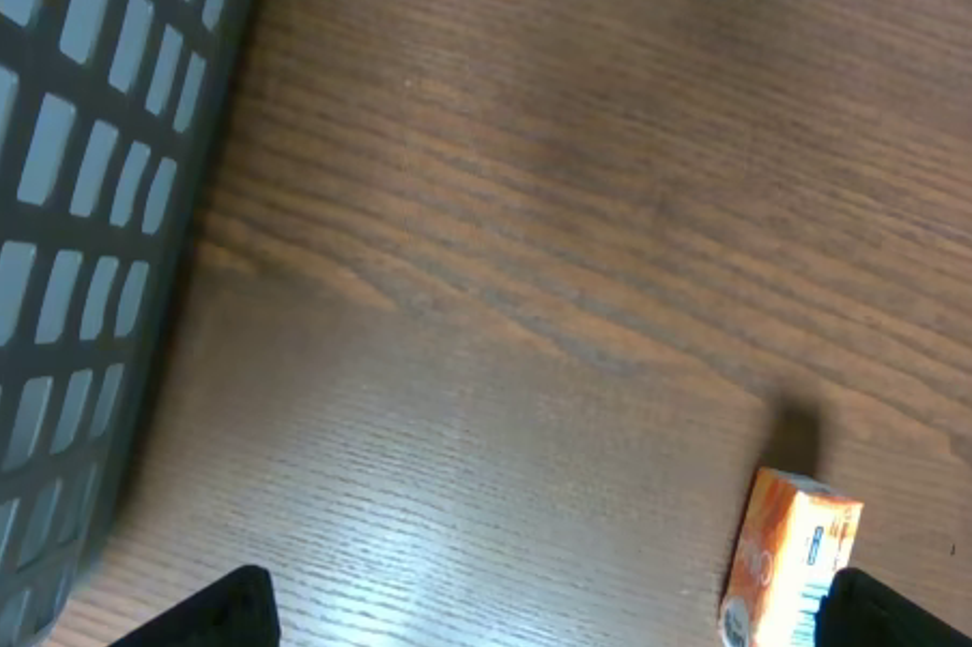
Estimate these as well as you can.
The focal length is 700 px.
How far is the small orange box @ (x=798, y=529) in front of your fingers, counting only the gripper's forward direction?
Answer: About 12.2 centimeters
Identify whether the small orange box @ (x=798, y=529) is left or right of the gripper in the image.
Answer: Right
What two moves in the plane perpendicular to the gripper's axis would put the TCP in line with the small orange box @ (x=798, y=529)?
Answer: 9.0 centimeters right, then 8.8 centimeters down
